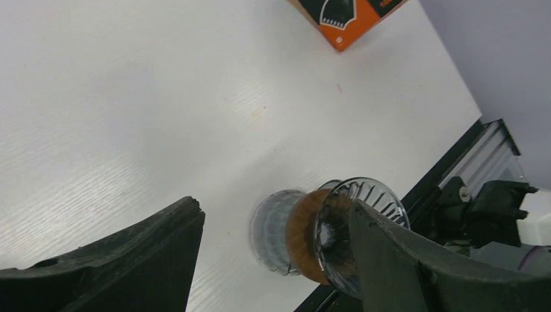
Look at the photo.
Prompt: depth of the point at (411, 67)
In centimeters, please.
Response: about 60 cm

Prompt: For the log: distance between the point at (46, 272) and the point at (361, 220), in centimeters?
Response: about 10 cm

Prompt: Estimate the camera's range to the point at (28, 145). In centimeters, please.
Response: about 34 cm

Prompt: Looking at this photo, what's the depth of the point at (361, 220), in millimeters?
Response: about 121 mm

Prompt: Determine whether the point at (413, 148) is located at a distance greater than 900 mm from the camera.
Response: nope

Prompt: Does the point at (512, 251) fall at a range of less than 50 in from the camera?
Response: yep

